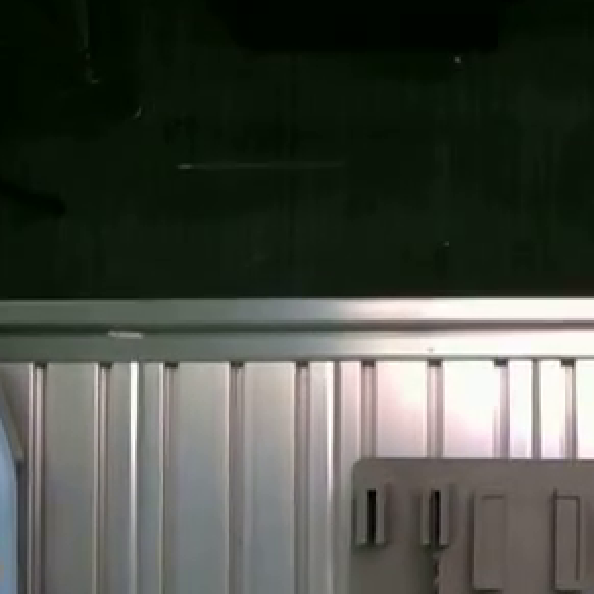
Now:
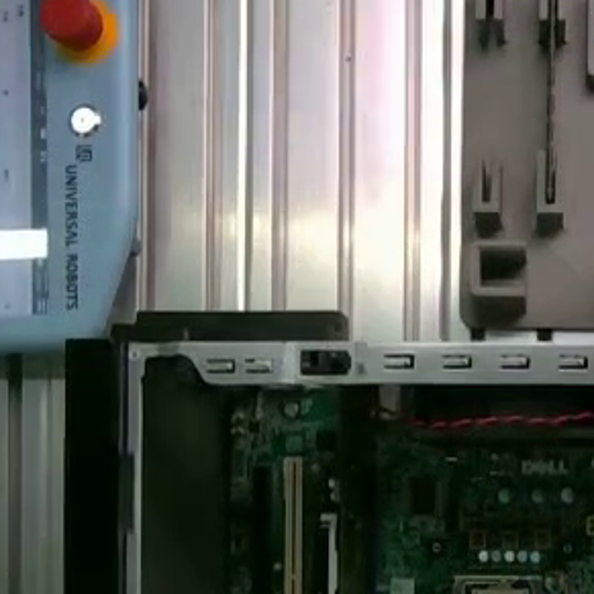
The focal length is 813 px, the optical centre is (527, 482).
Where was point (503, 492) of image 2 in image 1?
out of view
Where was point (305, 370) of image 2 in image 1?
out of view
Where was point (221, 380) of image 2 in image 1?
out of view
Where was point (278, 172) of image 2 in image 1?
out of view
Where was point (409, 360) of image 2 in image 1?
out of view
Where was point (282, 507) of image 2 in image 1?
out of view
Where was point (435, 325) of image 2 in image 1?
out of view
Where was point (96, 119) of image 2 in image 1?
out of view
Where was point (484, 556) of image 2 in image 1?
out of view
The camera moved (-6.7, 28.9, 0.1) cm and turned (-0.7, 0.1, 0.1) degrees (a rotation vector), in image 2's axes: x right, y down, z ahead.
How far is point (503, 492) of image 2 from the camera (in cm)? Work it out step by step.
Match in image 1: out of view, so can't triangulate
Depth by eye ≈ 45.5 cm
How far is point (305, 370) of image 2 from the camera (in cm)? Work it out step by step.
Match in image 1: out of view, so can't triangulate
Depth by eye ≈ 30.8 cm
